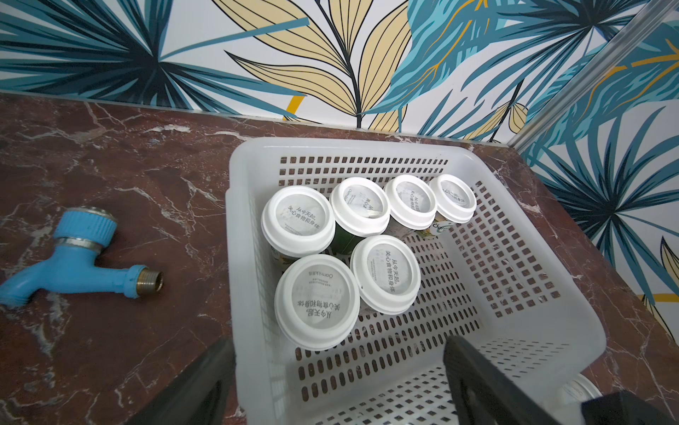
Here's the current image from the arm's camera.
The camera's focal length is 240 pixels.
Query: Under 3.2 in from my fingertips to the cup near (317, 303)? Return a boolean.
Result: False
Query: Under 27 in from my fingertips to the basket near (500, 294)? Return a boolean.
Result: True
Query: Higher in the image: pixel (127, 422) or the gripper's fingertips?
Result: The gripper's fingertips
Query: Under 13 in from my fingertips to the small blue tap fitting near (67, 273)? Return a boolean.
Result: True
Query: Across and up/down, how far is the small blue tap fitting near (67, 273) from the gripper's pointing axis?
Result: 9.1 in to the left; 1.8 in down
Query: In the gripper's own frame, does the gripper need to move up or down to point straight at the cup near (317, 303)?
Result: Down
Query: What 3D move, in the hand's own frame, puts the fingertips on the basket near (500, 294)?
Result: 8.7 in to the right; 6.0 in down; 7.0 in forward
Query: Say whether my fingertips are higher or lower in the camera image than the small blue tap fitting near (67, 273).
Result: Lower
